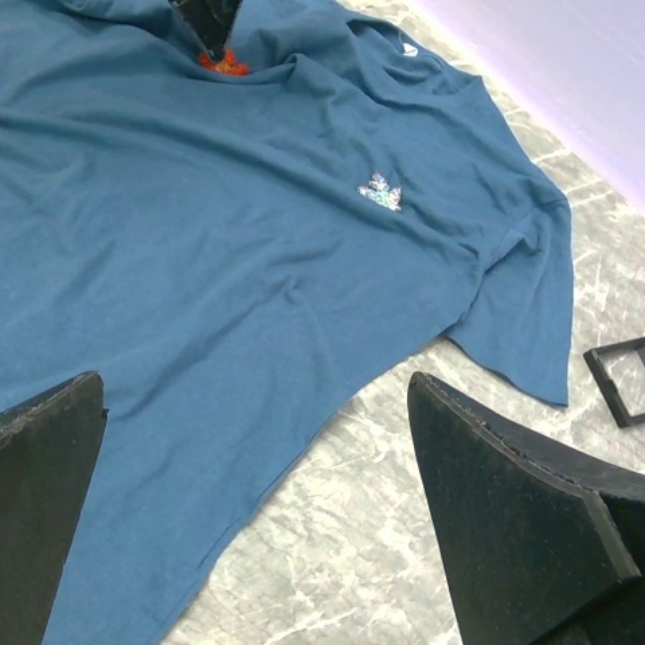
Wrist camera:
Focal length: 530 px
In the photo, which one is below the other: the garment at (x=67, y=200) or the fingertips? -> the fingertips
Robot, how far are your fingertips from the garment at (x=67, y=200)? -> 30.6 centimetres
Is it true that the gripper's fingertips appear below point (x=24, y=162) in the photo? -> yes
